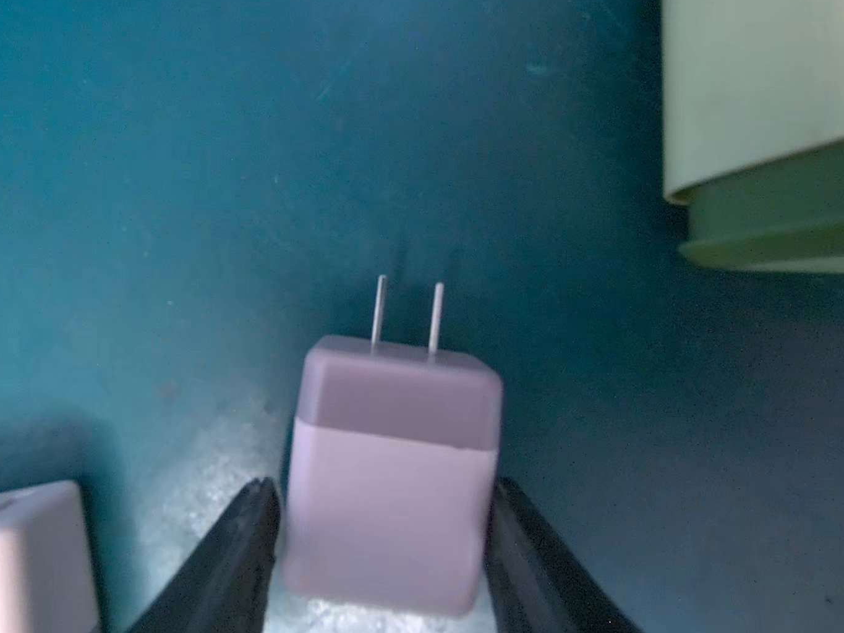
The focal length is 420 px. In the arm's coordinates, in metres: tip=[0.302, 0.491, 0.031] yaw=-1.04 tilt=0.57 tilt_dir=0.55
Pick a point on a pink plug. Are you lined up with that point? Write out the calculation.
Pink plug: pixel (392, 534)
Going straight down, the gripper lands at: (387, 525)
Offset right in the picture: about 0.000 m
Offset up in the picture: about 0.004 m
Picture right, in the arm's axes = (cos(yaw), sin(yaw)) = (cos(-1.04), sin(-1.04)) = (0.506, -0.862)
Picture up, in the arm's axes = (-sin(yaw), cos(yaw)) = (0.862, 0.506)
Move = offset right * picture right + offset up * picture up = 0.000 * (0.506, -0.862) + 0.004 * (0.862, 0.506) = (0.003, 0.002) m
New position = tip + move = (0.302, 0.491) + (0.003, 0.002) = (0.305, 0.493) m
Length of the move = sqrt(0.003^2 + 0.002^2) = 0.004 m
Lined up (within 0.02 m)? 0.004 < 0.02, so yes
